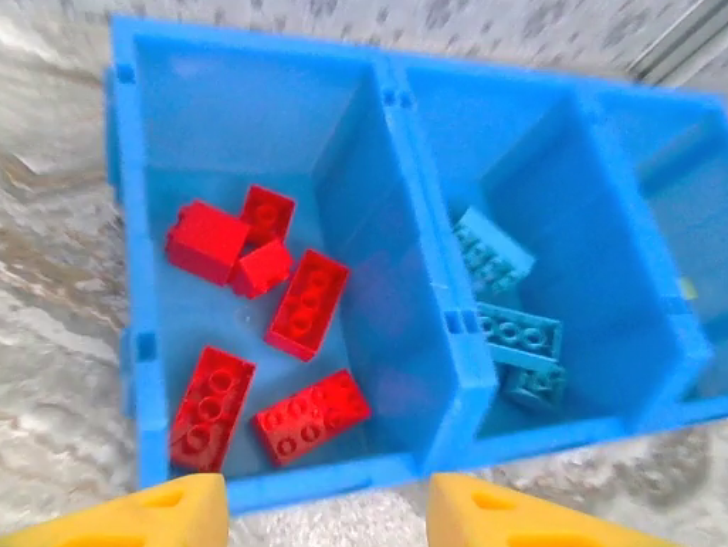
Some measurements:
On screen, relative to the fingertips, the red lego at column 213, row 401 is higher.
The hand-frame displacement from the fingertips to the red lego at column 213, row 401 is 6.0cm left, 10.9cm down and 17.7cm forward.
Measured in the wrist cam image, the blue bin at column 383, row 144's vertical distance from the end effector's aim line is 1.4cm up.
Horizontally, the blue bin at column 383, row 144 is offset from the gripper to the right.
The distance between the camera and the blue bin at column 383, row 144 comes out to 31.1cm.
